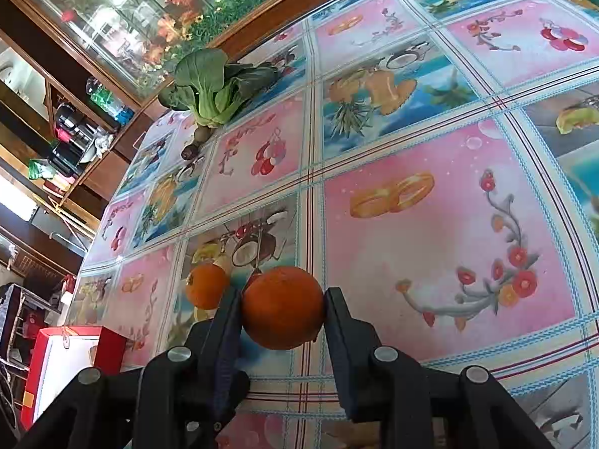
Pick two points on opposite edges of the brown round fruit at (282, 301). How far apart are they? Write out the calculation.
Real size ≈ 3.2 cm
Endpoints: (282, 266), (282, 349)
Apparent size = 349 − 266 = 83 px
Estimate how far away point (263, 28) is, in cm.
100.8
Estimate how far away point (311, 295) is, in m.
0.110
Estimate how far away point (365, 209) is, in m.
0.174
